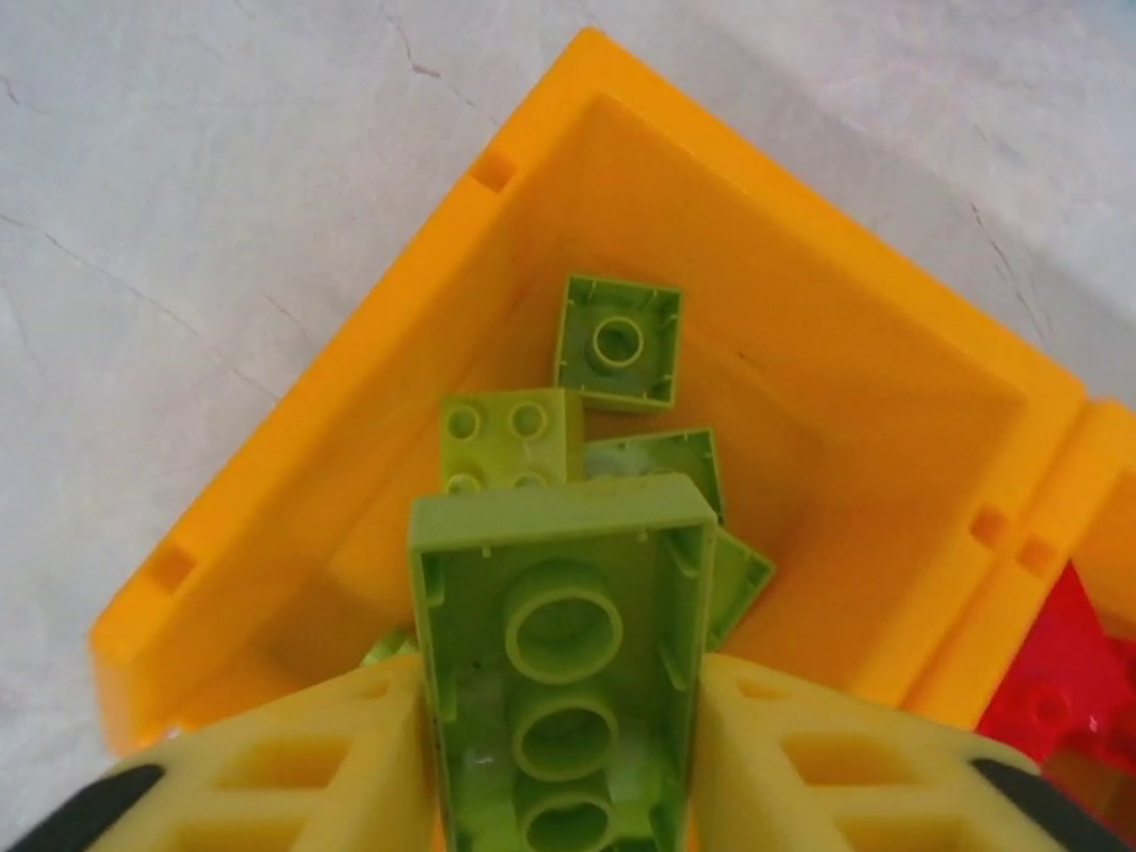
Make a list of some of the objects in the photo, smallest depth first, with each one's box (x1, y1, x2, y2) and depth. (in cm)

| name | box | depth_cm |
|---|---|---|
| orange plastic bin | [91, 30, 1136, 751] | 14.6 |
| red toy brick | [978, 564, 1136, 770] | 16.8 |

